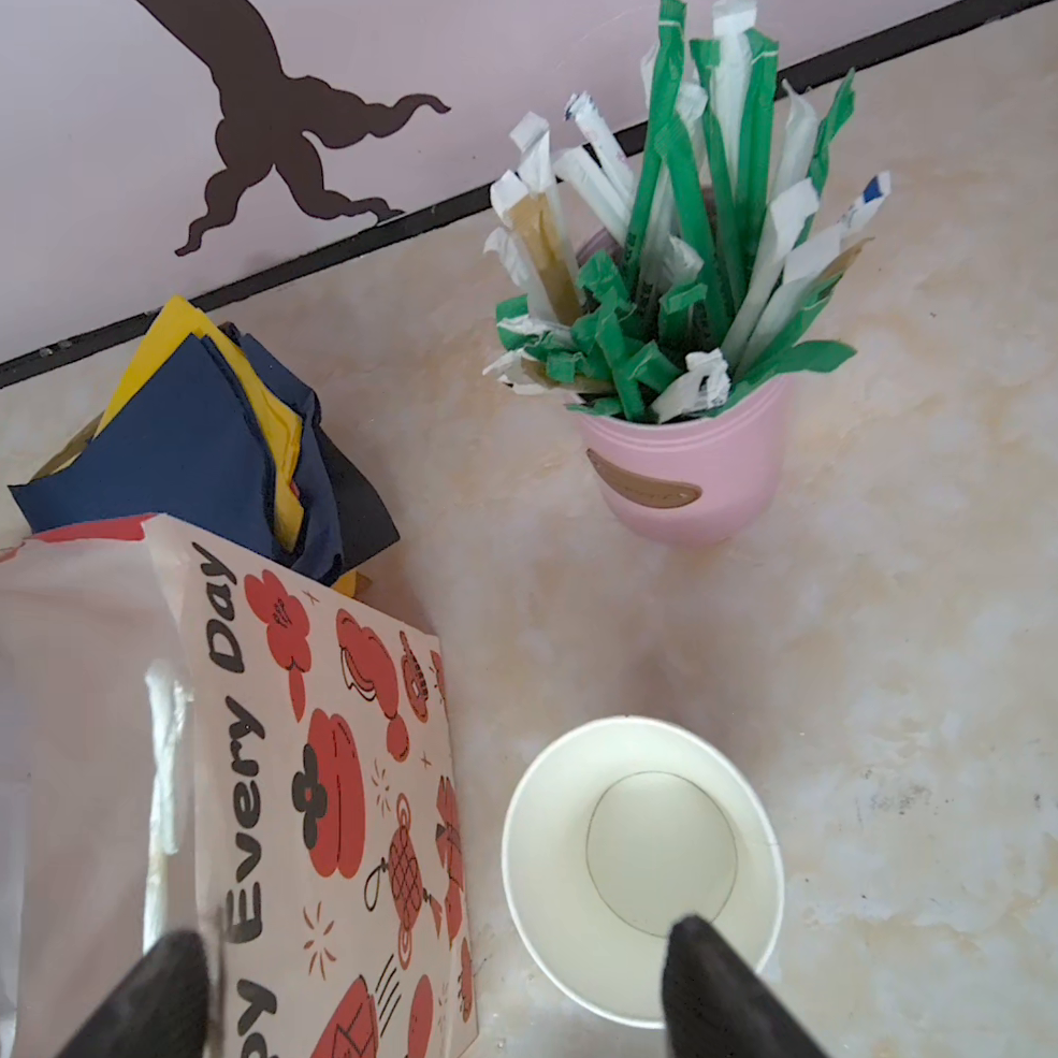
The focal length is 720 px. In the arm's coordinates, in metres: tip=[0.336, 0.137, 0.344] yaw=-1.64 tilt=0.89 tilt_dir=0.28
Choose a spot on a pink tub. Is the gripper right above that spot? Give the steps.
Pink tub: at (686, 476)
Going straight down, the gripper lands at: (643, 872)
Gap right in the image ≈ 0.037 m
Gap up in the image ≈ 0.156 m
Image right, in the arm's axes = (cos(yaw), sin(yaw)) = (cos(-1.64), sin(-1.64)) = (-0.069, -0.998)
Image up, in the arm's axes = (-sin(yaw), cos(yaw)) = (0.998, -0.069)
Move = gap right × image right + gap up × image up = 0.037 × (-0.069, -0.998) + 0.156 × (0.998, -0.069) = (0.153, -0.048) m
Goal = tip + move = (0.336, 0.137) + (0.153, -0.048) = (0.489, 0.089) m
Length of the move = √(0.153² + (-0.048)²) = 0.160 m
Lined up (within 0.02 m)? 0.160 ≥ 0.02, so no
